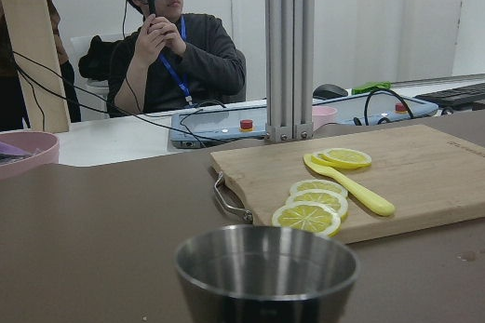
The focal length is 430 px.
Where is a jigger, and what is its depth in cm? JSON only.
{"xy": [288, 272], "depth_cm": 20.7}
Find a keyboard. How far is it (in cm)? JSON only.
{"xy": [461, 96], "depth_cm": 115.2}
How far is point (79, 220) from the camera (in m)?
0.455
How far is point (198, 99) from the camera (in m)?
1.545
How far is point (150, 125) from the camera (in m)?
1.174
